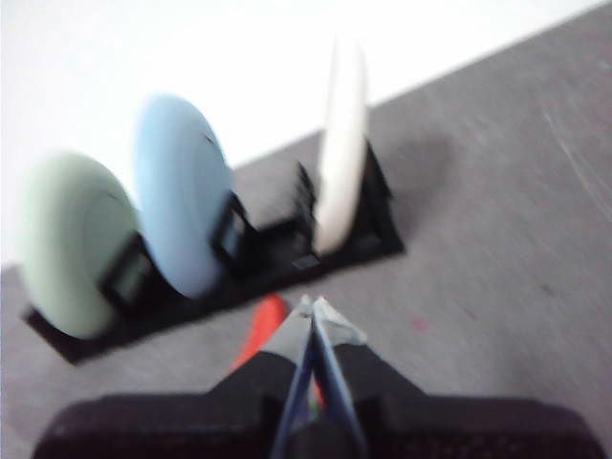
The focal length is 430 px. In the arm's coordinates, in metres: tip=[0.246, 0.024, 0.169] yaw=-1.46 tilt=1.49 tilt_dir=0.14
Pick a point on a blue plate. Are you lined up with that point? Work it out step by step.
Blue plate: at (184, 176)
Where the gripper would land if lowered straight down: below the picture
Error right in the picture ≈ -0.117 m
Error up in the picture ≈ 0.242 m
Picture right, in the arm's axes = (cos(yaw), sin(yaw)) = (cos(-1.46), sin(-1.46)) = (0.111, -0.994)
Picture up, in the arm's axes = (-sin(yaw), cos(yaw)) = (0.994, 0.111)
Move = error right × picture right + error up × picture up = -0.117 × (0.111, -0.994) + 0.242 × (0.994, 0.111) = (0.228, 0.143) m
New position = tip + move = (0.246, 0.024) + (0.228, 0.143) = (0.474, 0.167) m
Distance to move = √(0.228² + 0.143²) = 0.269 m
Lined up (within 0.02 m)? 0.269 ≥ 0.02, so no
